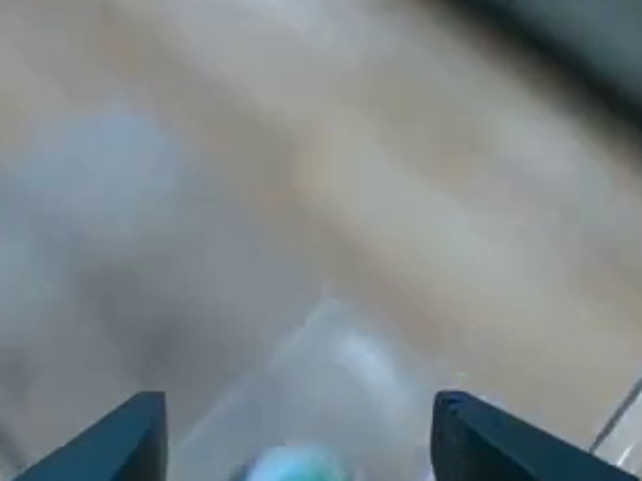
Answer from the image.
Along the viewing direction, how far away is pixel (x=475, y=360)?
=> Pixel (x=475, y=360) sits about 11.6 in away.
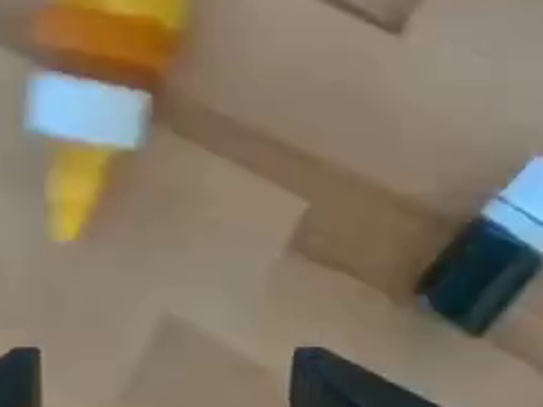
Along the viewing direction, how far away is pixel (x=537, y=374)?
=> Pixel (x=537, y=374) sits about 7.3 in away.
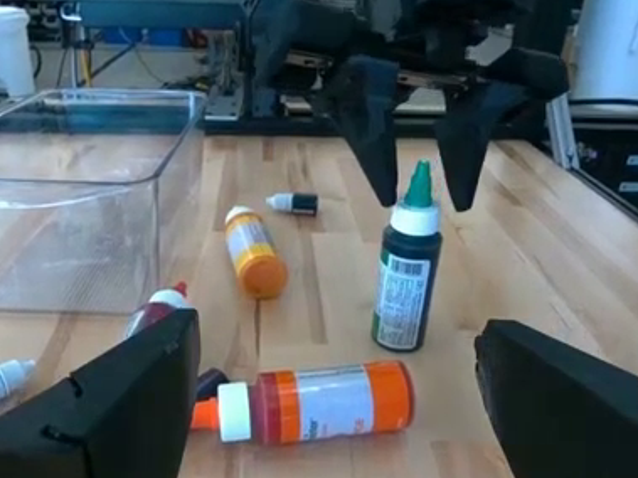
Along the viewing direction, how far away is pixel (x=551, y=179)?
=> Pixel (x=551, y=179) sits about 25.3 in away.
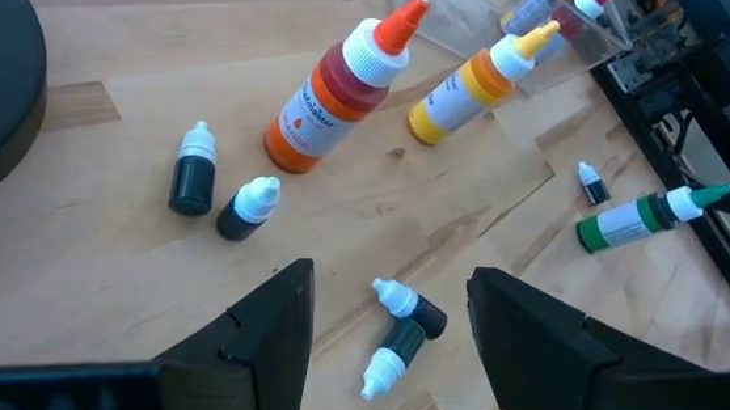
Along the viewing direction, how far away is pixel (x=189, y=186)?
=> Pixel (x=189, y=186) sits about 7.6 in away.
